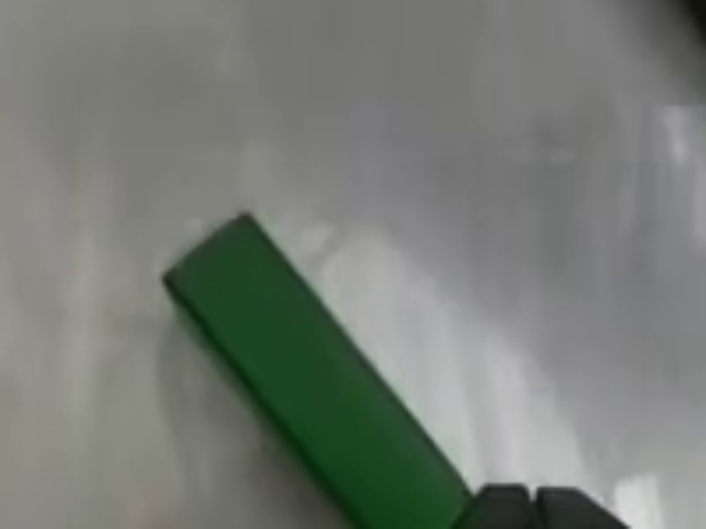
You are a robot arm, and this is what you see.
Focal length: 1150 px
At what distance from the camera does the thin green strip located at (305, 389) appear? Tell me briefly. It's 15.7 centimetres away.
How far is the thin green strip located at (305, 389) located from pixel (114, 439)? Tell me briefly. Straight line: 3.0 centimetres.
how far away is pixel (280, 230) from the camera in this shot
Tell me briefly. The camera is 17.5 centimetres from pixel (280, 230).
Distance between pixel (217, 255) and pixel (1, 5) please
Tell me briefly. The distance is about 5.3 centimetres.
